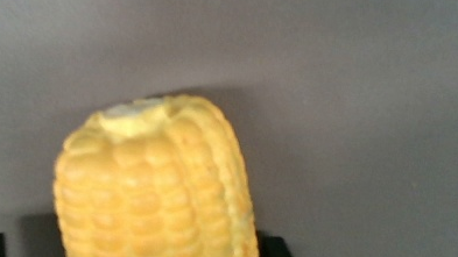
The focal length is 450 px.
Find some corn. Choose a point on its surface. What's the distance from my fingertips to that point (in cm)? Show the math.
Where the fingertips would meet: at (137, 248), depth: about 16.4 cm
Corn: at (153, 193), depth: about 11.0 cm
Forward = object depth - fingertip depth = 11.0 - 16.4 = -5.4 cm
Right of the fingertips: about 0.7 cm
Down from the fingertips: about -3.3 cm
Distance = sqrt(forward^2 + right^2 + down^2) = sqrt((-5.4)^2 + 0.7^2 + (-3.3)^2) = 6.4 cm
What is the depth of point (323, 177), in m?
0.144
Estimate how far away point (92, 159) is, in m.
0.113
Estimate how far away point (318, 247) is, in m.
0.150
